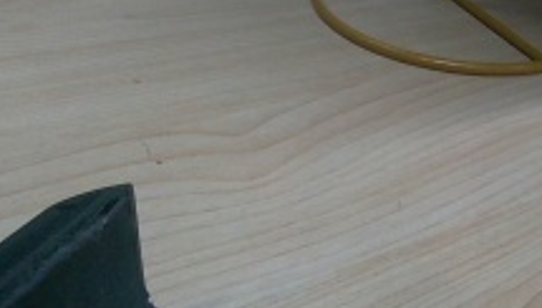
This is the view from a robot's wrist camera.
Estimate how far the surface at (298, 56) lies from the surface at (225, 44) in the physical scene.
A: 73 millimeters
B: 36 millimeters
B
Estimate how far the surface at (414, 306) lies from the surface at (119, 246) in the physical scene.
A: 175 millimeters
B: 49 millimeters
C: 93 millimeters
C
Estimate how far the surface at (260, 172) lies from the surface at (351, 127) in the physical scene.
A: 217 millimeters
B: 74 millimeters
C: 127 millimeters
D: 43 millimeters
D
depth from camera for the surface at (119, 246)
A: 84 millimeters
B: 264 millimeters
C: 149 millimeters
A
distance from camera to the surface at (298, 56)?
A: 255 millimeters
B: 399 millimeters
A
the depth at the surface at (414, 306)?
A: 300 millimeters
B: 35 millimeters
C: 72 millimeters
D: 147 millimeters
D
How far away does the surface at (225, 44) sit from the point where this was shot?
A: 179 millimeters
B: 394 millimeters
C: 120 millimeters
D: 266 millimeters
D
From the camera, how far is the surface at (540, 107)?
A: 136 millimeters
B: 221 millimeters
B
